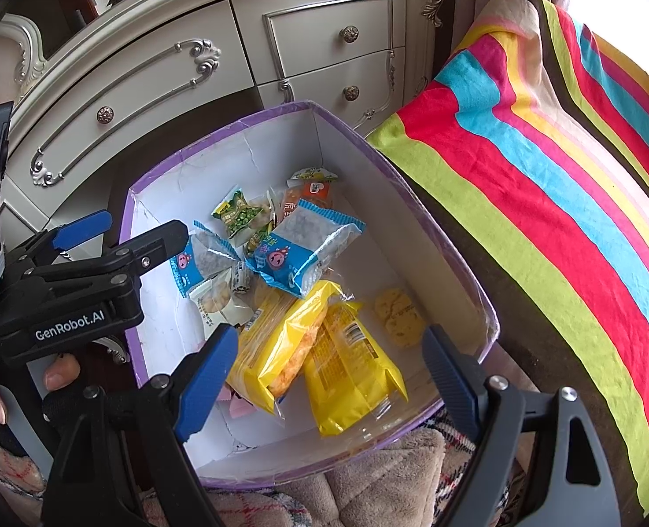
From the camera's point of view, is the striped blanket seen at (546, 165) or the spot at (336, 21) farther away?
The spot at (336, 21).
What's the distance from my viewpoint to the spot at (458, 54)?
21 cm.
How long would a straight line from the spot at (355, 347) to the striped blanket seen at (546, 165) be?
27 cm.
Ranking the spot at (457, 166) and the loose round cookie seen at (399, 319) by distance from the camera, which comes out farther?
The loose round cookie seen at (399, 319).
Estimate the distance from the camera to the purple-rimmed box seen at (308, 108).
27 cm.
